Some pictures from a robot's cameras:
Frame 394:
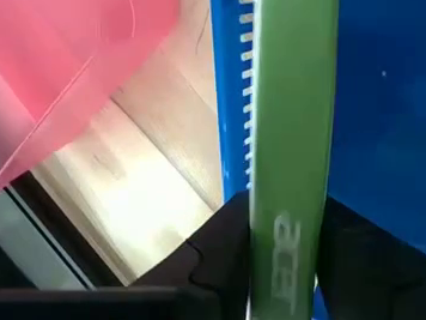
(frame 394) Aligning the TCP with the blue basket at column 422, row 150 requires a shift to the right.
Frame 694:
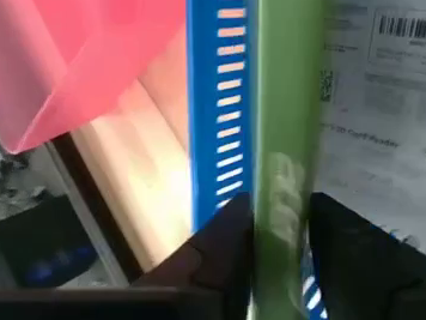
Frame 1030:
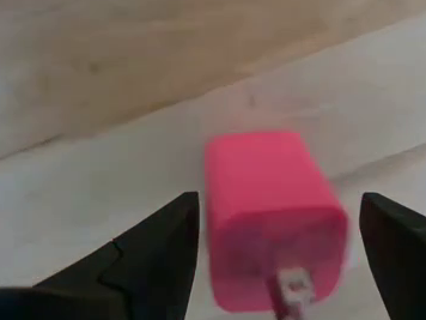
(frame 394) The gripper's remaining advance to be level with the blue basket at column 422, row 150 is 67 mm.
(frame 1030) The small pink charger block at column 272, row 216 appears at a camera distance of 86 mm.
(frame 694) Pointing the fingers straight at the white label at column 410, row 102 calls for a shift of 52 mm right and 19 mm up.
